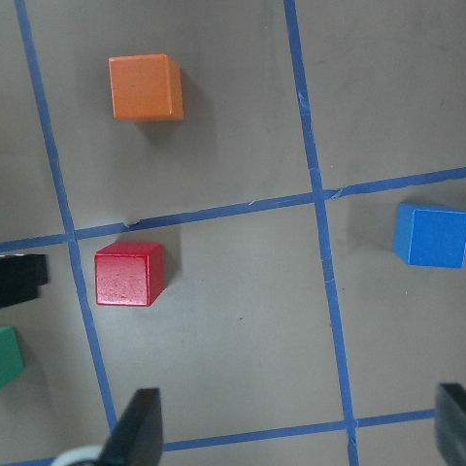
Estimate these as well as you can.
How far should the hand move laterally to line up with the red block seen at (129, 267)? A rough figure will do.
left: 12 cm
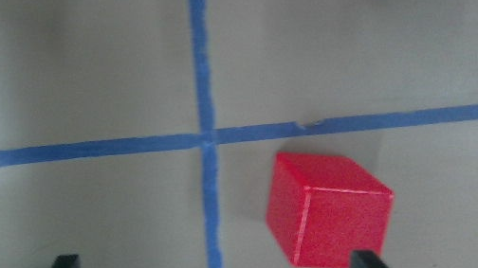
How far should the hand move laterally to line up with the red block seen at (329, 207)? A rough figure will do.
right: 7 cm
